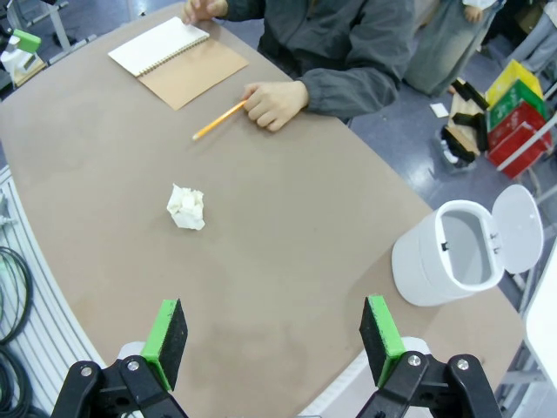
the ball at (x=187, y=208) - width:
5.4 centimeters
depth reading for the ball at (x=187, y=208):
44.7 centimeters
